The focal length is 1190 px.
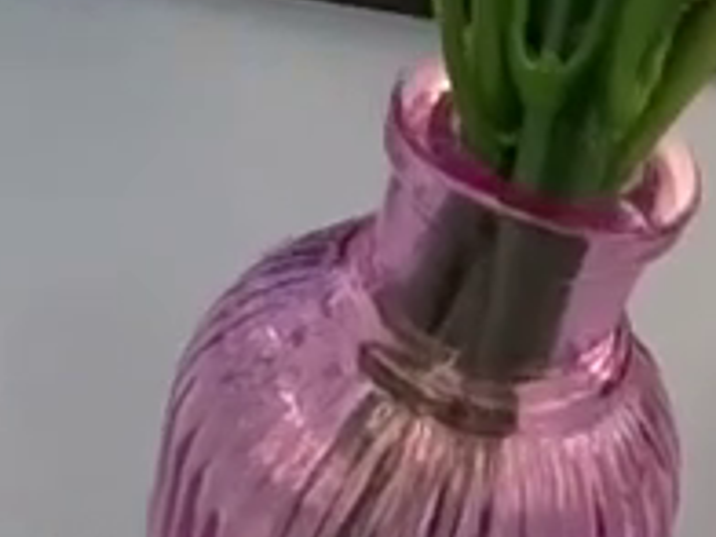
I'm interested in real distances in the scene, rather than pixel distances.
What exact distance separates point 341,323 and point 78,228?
18.1 cm

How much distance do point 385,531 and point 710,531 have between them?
0.168 meters

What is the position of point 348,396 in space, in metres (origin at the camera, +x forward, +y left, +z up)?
(0.117, 0.001, -0.013)

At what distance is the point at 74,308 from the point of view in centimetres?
26.5

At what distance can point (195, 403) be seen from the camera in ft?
0.415

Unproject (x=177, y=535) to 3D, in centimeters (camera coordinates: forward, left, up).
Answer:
(12.9, 2.0, -3.0)

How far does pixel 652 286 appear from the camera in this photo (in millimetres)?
325

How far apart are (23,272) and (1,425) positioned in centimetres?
4.7

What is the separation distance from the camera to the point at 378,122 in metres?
0.354

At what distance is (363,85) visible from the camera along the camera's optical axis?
0.365 meters

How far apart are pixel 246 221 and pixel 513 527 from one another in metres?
0.196

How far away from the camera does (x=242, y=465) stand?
0.391ft

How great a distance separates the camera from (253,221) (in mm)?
304

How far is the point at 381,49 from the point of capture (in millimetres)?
385

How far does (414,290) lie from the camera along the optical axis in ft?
0.366

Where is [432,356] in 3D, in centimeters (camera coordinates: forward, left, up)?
(11.3, -0.7, -0.9)
